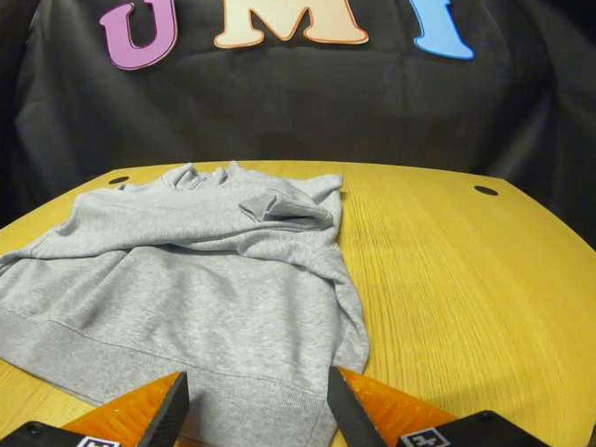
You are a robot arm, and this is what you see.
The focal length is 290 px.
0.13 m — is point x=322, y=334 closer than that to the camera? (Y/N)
N
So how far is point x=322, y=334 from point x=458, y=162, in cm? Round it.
~73 cm
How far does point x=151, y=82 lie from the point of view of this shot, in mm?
~641 mm
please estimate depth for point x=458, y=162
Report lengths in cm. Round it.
~70 cm
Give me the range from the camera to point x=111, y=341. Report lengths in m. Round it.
~0.16 m
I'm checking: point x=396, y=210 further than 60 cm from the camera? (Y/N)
N
